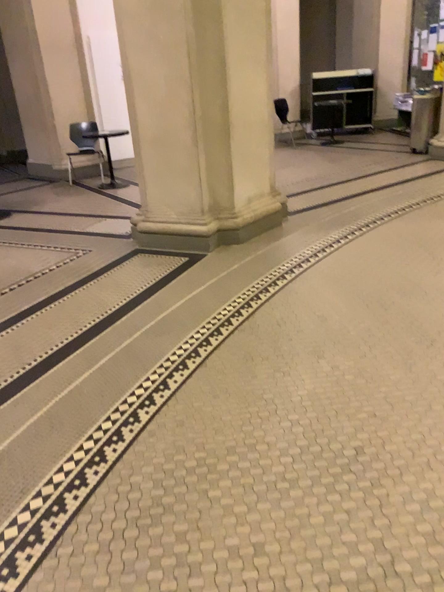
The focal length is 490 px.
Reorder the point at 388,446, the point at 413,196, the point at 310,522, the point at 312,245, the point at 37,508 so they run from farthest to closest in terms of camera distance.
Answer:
1. the point at 413,196
2. the point at 312,245
3. the point at 388,446
4. the point at 37,508
5. the point at 310,522

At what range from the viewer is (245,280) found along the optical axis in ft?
11.0

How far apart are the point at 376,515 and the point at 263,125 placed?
368cm

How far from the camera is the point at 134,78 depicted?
383cm

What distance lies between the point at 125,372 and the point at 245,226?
2.22 meters

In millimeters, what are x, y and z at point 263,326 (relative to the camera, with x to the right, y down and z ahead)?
(239, 205, 2750)

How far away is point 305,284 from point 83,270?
1702mm

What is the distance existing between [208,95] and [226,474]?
3002 millimetres

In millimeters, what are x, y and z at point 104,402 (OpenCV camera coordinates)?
(-526, 508, 2205)

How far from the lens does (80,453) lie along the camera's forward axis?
190 cm

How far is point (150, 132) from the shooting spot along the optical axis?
3.87m

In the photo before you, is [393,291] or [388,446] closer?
[388,446]

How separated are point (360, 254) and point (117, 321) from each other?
6.14ft

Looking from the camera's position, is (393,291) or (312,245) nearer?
(393,291)

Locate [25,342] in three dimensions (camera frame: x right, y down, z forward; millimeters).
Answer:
(-1109, 299, 2779)

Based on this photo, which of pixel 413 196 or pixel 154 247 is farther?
pixel 413 196

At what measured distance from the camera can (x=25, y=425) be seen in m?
2.09

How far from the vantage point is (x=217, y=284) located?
130 inches

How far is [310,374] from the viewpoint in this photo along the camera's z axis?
2.29 m

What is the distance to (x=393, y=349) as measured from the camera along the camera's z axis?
243 centimetres

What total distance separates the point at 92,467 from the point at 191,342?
95cm

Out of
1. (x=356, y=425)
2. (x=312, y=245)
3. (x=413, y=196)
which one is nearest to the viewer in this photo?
(x=356, y=425)

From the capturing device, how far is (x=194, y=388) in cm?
226
